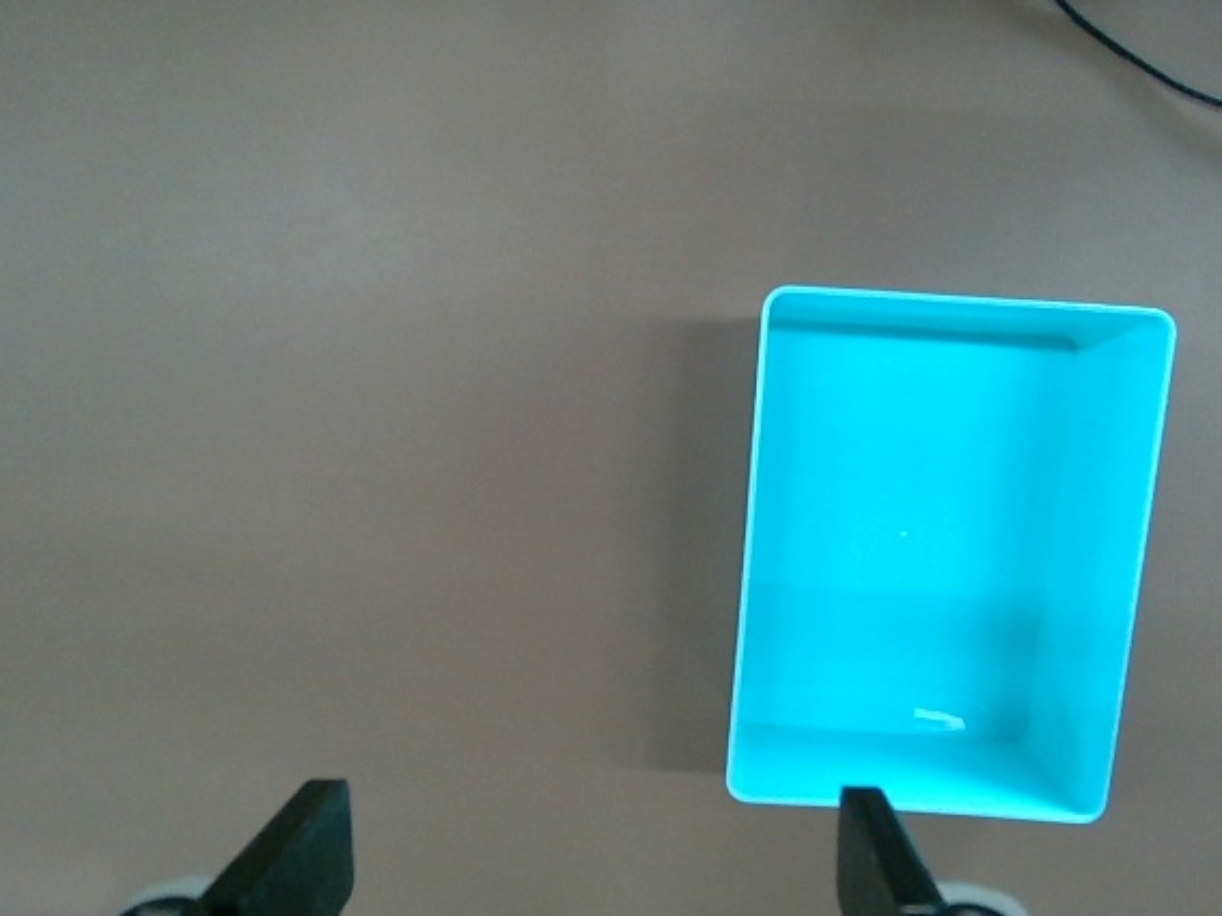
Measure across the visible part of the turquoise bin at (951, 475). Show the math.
Actual span ≈ 25.2 cm
Edge pixels: (746, 539), (1142, 570)
Span in the image = √((1142 - 746)² + (570 - 539)²) = 397 px
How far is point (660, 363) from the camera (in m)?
0.588
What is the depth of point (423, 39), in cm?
56.3
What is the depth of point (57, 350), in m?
0.596
